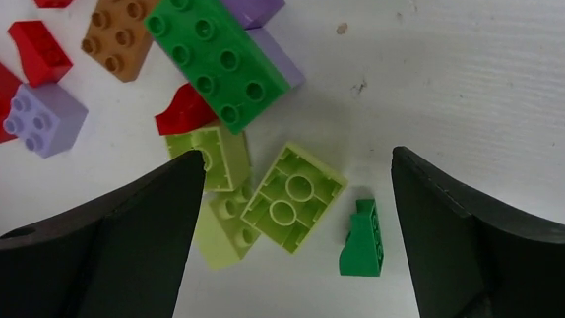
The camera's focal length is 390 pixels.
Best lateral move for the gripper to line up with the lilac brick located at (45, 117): left.
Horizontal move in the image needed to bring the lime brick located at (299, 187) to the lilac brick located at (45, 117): left.
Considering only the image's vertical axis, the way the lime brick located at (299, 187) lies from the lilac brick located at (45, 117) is down.
